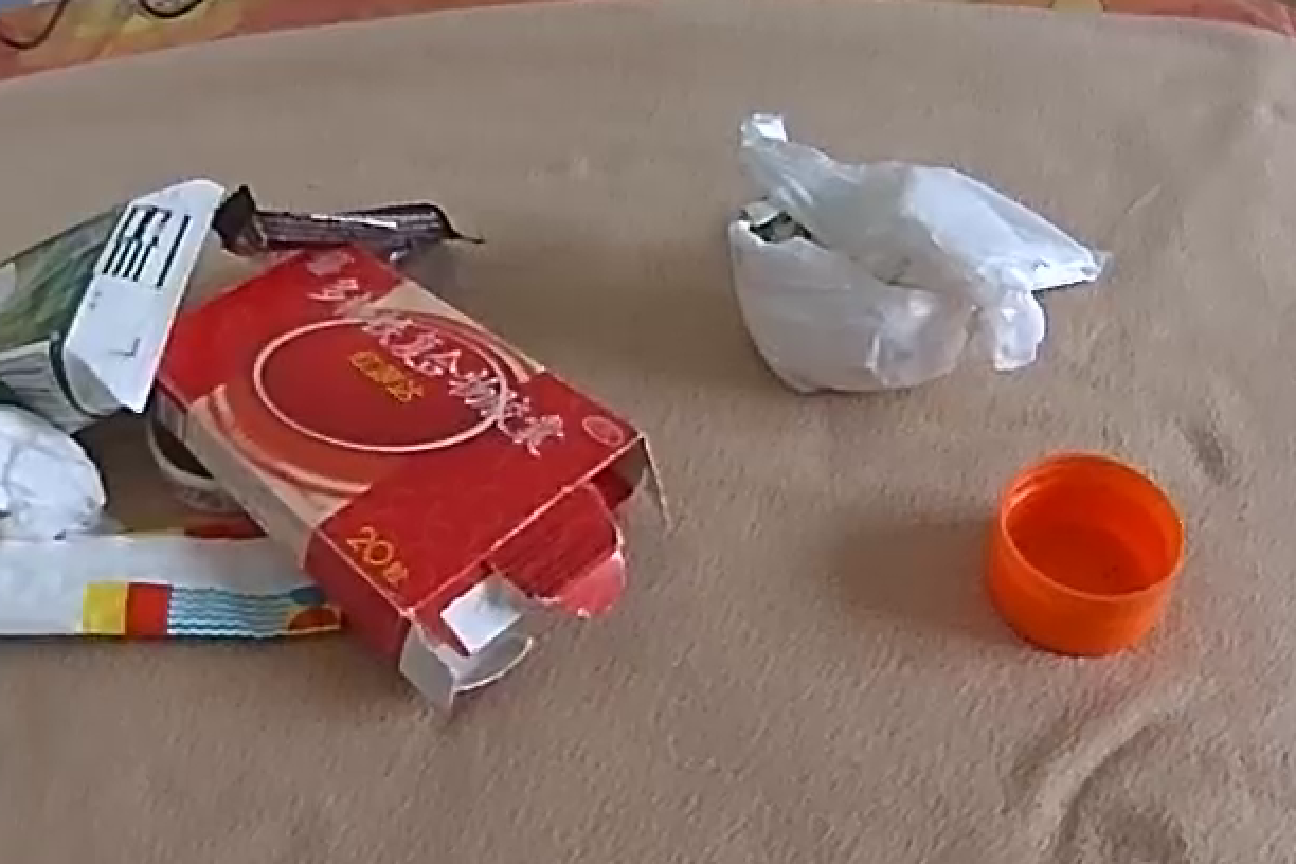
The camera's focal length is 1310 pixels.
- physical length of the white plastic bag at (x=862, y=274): 9 cm
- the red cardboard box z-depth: 31 cm
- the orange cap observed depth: 30 cm
